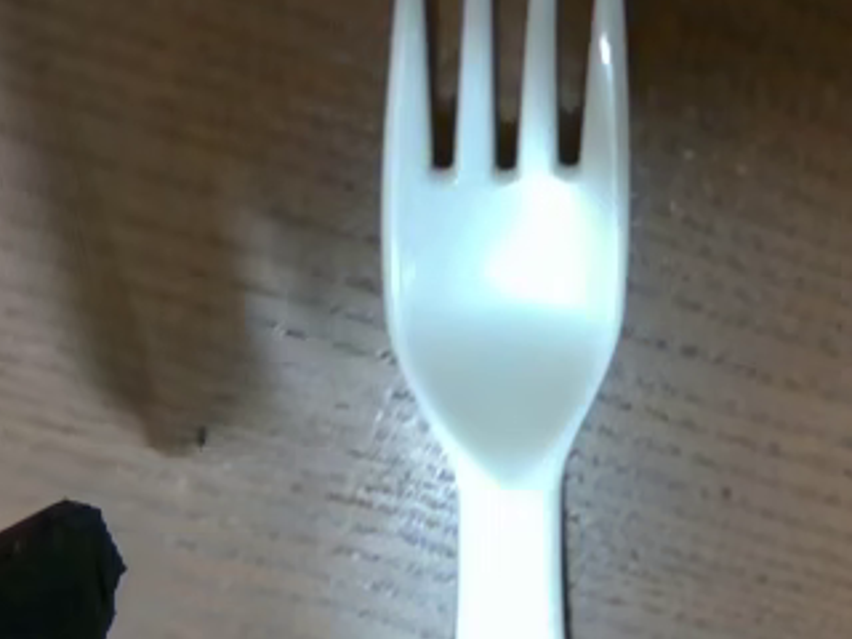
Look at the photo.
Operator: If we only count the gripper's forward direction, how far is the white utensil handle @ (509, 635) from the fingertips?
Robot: 1.5 cm
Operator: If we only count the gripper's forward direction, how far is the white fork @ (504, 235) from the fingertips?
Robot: 0.8 cm
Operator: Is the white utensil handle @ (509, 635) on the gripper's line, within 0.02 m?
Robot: no
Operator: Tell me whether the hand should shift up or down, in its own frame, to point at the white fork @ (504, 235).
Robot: up
